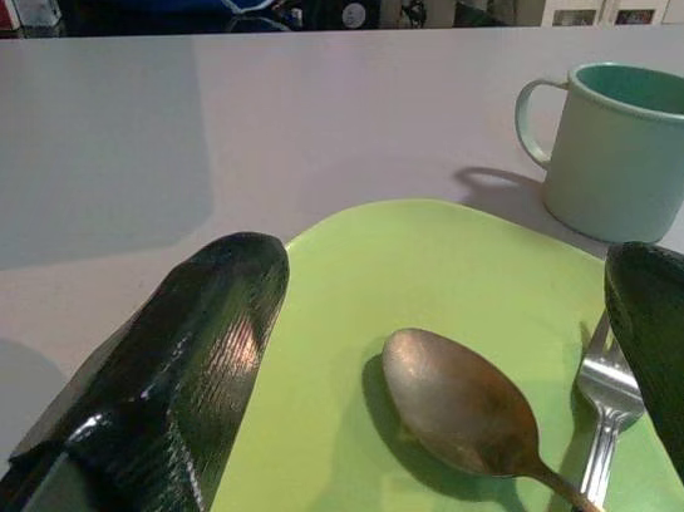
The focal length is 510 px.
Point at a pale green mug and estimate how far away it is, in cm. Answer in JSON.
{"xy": [636, 128], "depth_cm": 25.2}
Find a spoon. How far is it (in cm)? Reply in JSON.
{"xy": [470, 417], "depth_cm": 17.2}
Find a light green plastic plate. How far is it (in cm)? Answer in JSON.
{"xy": [444, 267], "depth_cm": 24.3}
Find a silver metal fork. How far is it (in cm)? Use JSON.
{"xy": [606, 383], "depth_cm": 19.2}
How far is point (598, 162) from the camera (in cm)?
27.1
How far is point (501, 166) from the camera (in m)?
0.359
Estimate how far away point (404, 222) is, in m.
0.265
